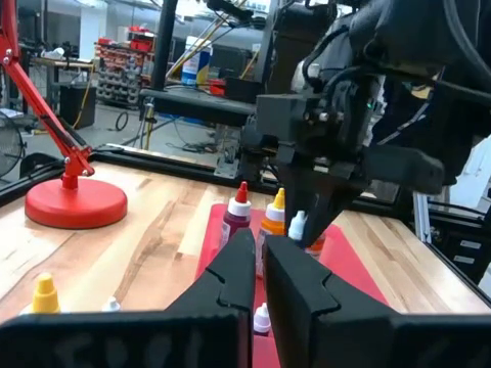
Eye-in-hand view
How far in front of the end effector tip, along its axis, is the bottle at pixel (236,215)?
29.9 centimeters.
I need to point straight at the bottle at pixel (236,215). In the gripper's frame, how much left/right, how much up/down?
0.5 centimeters to the left; 12.7 centimeters down.
